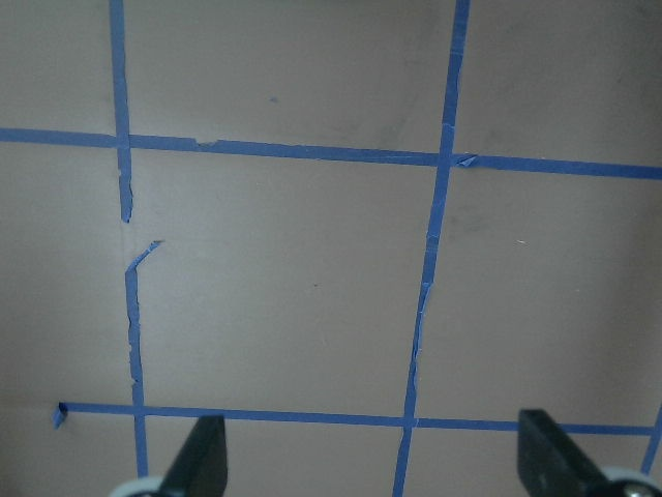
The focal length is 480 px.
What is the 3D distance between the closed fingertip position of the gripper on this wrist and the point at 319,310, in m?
0.242

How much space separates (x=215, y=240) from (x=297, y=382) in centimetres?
14.4

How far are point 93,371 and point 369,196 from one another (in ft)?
0.919

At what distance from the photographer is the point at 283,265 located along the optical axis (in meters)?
0.388

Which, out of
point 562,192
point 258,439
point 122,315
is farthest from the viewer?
point 258,439

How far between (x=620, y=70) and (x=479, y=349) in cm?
24.1

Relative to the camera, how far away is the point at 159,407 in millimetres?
426

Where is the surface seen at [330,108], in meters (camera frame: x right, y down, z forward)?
(-0.001, -0.104, 0.352)

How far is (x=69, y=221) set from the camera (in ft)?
1.226

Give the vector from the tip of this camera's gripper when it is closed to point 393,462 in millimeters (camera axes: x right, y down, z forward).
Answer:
(45, 141, 289)

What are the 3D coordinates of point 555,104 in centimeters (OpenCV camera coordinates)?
(16.5, -10.8, 35.4)

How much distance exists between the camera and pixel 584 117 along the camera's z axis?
0.357 m

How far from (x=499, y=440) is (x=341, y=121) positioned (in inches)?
12.65

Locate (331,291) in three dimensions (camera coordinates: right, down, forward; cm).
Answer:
(-0.1, 3.4, 39.6)

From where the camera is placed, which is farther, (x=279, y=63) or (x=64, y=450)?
(x=64, y=450)

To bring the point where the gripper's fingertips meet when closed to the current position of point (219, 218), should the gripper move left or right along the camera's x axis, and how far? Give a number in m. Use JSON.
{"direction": "left", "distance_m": 0.100}

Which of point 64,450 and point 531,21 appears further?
point 64,450

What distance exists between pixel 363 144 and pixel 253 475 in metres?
0.320

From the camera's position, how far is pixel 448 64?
345mm

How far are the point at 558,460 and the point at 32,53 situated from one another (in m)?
0.395

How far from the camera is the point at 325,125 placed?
356 millimetres

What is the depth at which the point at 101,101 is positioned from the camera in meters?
0.348

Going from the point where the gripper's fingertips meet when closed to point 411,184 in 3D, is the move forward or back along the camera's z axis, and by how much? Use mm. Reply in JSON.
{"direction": "forward", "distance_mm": 210}

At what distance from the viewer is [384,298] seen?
1.308 feet

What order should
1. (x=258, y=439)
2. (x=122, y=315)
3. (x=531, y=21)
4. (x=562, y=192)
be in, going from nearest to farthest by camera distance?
(x=531, y=21), (x=562, y=192), (x=122, y=315), (x=258, y=439)

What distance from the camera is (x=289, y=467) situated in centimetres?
44.9

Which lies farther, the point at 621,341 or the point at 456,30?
the point at 621,341
